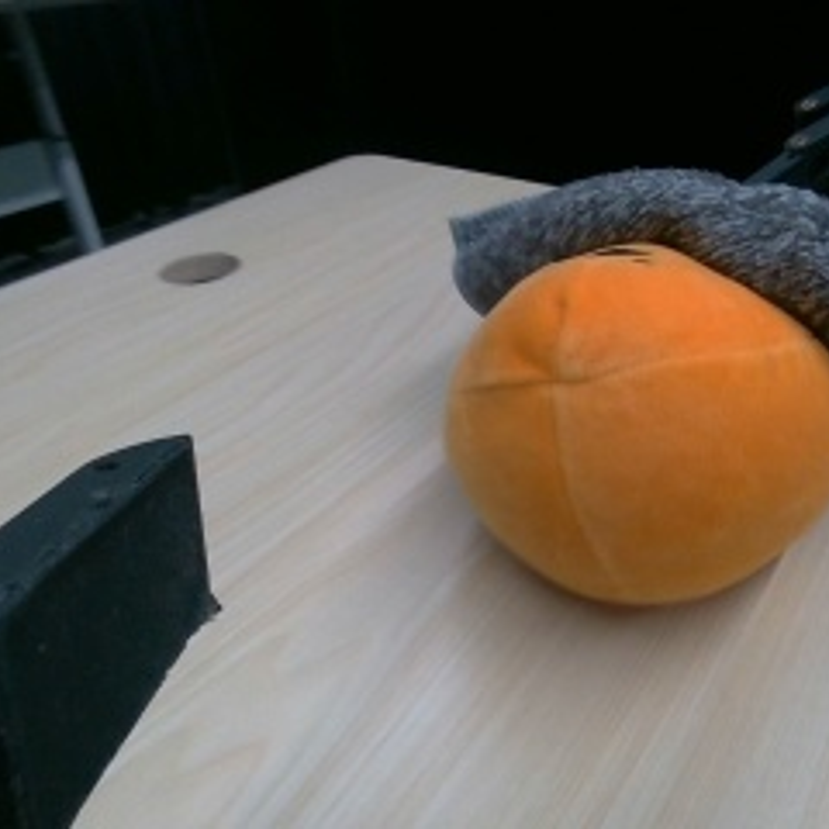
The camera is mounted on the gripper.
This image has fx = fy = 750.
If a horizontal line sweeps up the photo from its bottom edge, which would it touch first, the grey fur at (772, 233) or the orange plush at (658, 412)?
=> the orange plush
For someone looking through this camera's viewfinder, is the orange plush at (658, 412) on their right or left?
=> right
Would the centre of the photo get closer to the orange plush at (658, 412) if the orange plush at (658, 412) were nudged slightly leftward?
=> yes
